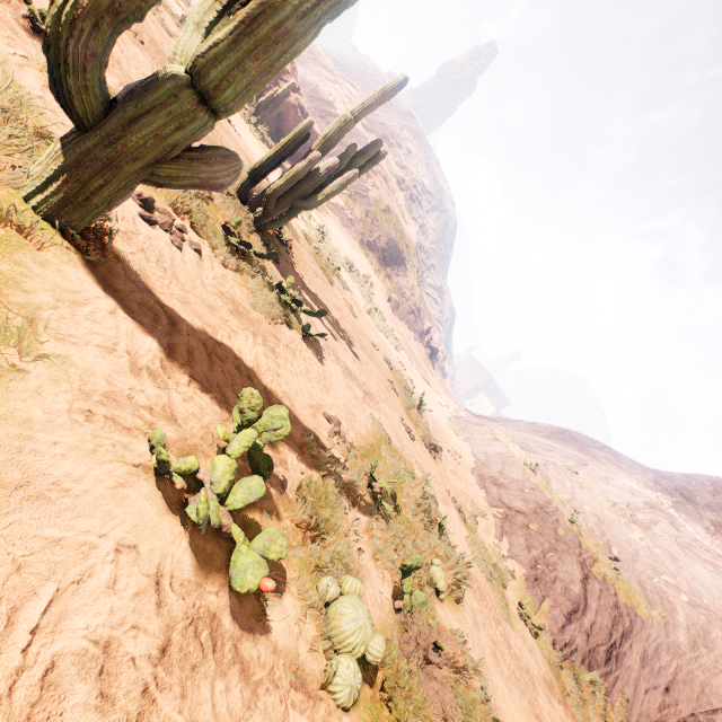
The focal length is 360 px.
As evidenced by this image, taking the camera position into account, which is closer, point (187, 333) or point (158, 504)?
point (158, 504)

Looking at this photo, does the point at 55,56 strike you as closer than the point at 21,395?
No

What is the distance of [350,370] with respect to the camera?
25.0 ft

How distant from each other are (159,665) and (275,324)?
4.19 m

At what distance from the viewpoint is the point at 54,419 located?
5.21 feet

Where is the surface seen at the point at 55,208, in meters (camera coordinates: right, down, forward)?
(-1.90, -0.95, 2.25)

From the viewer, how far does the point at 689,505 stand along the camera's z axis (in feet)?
104

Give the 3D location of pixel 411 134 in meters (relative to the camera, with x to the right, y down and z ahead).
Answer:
(10.00, -45.03, 71.88)

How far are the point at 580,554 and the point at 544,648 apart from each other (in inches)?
166

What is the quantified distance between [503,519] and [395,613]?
9.94m

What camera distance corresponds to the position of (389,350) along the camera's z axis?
16.7 meters

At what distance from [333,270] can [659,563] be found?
727 inches

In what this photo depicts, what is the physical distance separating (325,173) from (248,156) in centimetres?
694

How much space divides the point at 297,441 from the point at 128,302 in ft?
6.50

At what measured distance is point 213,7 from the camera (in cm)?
222

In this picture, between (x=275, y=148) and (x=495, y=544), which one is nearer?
(x=275, y=148)

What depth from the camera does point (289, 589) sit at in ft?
7.38

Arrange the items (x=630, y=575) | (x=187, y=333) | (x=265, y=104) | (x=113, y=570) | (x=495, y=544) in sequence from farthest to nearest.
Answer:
(x=265, y=104) → (x=630, y=575) → (x=495, y=544) → (x=187, y=333) → (x=113, y=570)

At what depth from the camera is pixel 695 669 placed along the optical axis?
1177cm

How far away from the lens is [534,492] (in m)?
15.2

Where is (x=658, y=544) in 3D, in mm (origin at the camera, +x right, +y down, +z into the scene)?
(14166, 8736, 17203)

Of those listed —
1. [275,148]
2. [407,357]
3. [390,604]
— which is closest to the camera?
[390,604]

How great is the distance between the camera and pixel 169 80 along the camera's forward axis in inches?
82.2
